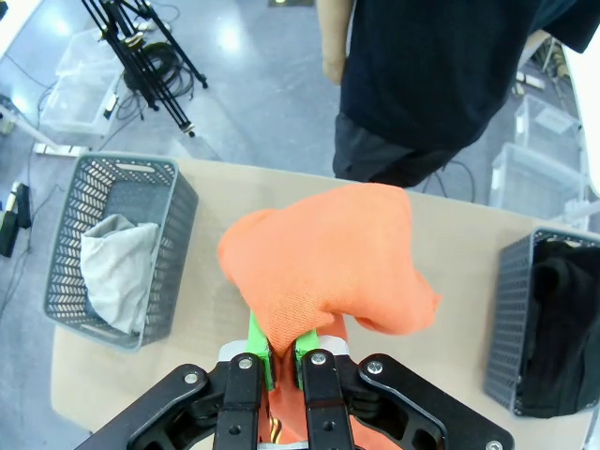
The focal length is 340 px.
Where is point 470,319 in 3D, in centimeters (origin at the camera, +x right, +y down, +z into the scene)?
(30.3, 15.2, 54.1)

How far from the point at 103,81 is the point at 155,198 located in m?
1.62

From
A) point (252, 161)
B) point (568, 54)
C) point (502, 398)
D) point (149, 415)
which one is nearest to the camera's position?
point (149, 415)

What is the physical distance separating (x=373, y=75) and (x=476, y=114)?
20.6cm

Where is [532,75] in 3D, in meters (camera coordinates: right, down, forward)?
(1.478, -1.002, 1.627)

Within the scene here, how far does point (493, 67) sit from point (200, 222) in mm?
565

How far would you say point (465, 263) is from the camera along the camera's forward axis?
561 mm

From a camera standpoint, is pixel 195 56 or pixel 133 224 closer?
pixel 133 224

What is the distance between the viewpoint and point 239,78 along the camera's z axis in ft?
5.50

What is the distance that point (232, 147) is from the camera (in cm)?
159.1

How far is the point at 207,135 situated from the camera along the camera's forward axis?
1.61 metres

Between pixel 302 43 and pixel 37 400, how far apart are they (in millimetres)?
2563

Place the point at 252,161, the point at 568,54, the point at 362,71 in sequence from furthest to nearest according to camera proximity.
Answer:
the point at 252,161 > the point at 568,54 > the point at 362,71

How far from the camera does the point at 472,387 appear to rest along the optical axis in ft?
1.69

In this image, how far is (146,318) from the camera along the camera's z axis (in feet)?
1.50

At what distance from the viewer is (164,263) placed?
501 mm

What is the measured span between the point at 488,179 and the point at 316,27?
1.27m

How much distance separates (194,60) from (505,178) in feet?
5.88

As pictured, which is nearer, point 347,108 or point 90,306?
point 90,306

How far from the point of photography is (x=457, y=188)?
149.7 cm

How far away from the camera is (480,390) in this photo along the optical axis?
51.3 centimetres

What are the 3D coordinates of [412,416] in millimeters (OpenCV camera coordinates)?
(32, 51, 83)

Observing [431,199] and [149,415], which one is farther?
[431,199]
